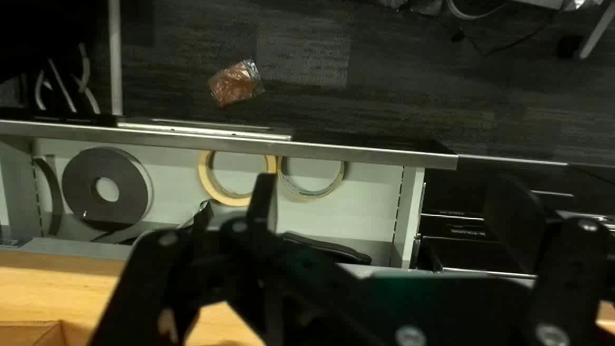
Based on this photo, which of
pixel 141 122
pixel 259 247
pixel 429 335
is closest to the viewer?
pixel 429 335

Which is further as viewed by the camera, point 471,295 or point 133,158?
point 133,158

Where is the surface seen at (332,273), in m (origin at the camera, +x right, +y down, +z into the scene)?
(0.006, 0.023, 0.087)

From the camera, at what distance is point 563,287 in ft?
0.26

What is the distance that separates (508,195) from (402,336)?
0.321ft

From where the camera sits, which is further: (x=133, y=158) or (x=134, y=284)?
(x=133, y=158)

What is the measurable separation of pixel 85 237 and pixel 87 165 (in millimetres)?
115

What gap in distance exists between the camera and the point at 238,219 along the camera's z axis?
0.12 m

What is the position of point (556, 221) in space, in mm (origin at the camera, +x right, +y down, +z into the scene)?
(79, 16, 122)

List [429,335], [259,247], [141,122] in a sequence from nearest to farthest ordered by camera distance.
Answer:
1. [429,335]
2. [259,247]
3. [141,122]

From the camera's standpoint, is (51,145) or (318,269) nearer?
(318,269)

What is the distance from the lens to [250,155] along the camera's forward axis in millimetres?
556

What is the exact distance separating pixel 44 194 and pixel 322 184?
16.39 inches

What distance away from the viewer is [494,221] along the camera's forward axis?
0.502 ft

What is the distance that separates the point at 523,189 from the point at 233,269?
105mm

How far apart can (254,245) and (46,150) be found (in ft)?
1.95

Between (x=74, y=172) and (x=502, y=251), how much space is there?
626mm

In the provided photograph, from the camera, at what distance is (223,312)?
0.46 m

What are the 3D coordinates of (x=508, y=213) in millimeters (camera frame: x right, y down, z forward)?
(74, 15, 142)

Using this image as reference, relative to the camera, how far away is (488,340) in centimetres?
7.5

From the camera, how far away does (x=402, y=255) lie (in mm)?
537

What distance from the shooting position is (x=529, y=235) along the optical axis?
12.9cm

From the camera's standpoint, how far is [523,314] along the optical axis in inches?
2.81
